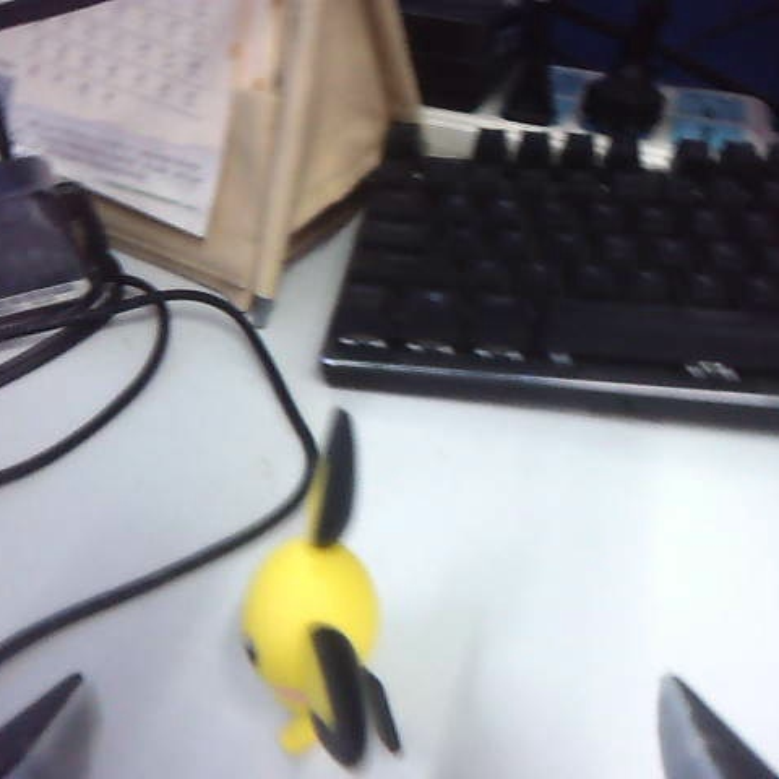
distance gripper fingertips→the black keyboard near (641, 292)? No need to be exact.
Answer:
about 19 cm
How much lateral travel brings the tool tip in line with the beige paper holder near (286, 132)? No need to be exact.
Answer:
5 cm left
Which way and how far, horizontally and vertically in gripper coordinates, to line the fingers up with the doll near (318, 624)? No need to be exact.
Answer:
2 cm left, 3 cm down
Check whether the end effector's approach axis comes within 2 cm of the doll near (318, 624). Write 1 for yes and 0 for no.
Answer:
0
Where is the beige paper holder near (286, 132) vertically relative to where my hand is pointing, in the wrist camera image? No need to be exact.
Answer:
3 cm up
